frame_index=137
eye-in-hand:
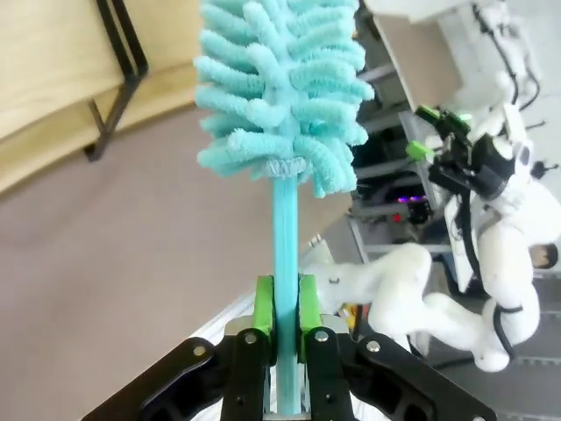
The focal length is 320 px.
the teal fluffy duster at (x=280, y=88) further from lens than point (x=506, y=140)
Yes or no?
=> No
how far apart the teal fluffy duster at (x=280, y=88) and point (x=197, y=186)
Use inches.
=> 22.5 inches
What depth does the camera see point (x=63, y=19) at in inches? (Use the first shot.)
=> 8.1 inches
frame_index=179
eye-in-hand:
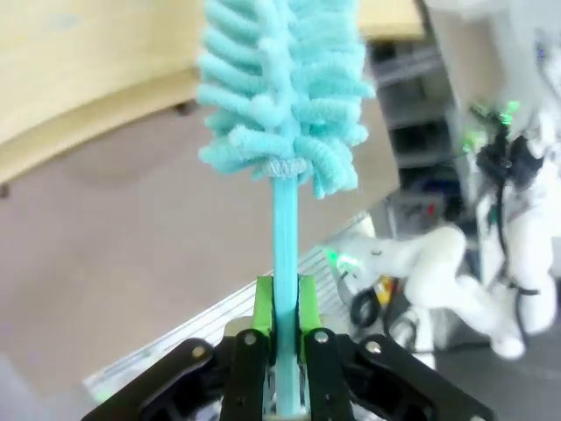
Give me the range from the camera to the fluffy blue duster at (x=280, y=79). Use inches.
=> 4.2 inches
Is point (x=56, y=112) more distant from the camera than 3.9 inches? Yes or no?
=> Yes
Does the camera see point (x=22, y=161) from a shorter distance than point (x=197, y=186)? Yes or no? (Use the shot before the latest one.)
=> Yes
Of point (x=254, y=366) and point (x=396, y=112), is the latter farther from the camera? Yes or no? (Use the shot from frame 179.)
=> Yes
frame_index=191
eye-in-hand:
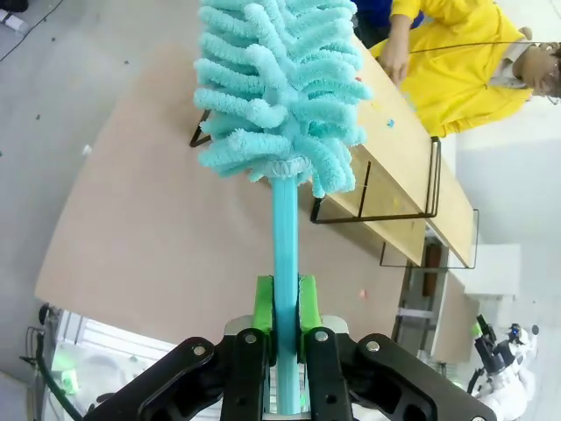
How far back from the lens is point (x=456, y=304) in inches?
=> 81.2 inches
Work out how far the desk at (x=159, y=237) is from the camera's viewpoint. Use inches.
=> 23.6 inches
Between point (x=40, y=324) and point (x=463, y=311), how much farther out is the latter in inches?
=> 46.5 inches
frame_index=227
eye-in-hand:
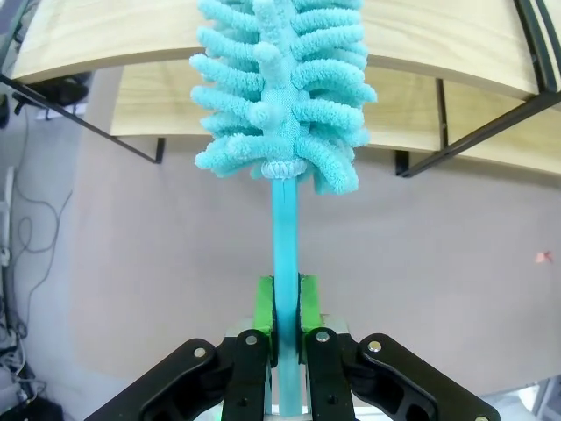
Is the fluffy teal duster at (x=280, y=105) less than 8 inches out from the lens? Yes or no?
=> Yes
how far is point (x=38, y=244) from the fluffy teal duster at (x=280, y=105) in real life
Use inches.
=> 73.8 inches
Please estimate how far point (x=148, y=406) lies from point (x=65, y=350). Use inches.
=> 74.1 inches
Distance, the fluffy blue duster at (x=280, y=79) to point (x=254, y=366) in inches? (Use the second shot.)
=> 3.8 inches
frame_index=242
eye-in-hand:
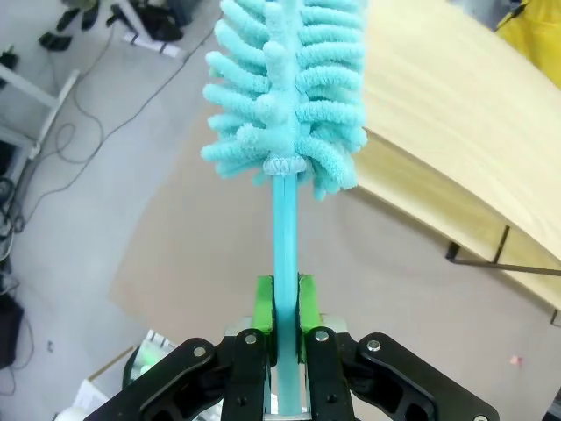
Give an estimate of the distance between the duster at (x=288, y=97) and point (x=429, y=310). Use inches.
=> 24.0 inches
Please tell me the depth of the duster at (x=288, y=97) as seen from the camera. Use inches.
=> 4.3 inches
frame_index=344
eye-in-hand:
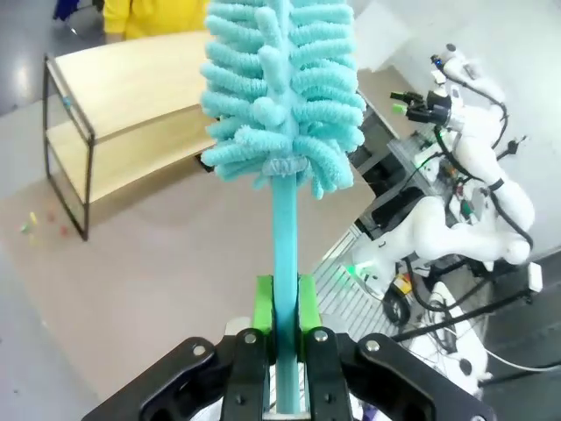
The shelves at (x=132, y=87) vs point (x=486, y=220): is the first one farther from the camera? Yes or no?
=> No
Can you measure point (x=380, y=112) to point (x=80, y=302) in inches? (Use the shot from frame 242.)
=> 69.3 inches
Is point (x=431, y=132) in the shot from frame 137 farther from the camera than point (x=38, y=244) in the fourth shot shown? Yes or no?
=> Yes
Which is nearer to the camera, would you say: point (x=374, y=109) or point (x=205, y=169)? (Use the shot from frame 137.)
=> Point (x=205, y=169)
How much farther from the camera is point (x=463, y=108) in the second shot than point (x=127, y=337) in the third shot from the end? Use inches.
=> 39.7 inches
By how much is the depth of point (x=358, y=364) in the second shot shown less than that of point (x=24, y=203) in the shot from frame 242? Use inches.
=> 54.3 inches
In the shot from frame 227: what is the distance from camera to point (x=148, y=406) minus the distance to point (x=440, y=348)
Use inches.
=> -16.0 inches
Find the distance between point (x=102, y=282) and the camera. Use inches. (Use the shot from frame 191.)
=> 20.3 inches
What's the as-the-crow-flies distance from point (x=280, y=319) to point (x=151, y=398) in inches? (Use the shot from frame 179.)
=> 2.5 inches
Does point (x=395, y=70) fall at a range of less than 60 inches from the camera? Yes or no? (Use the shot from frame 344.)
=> No
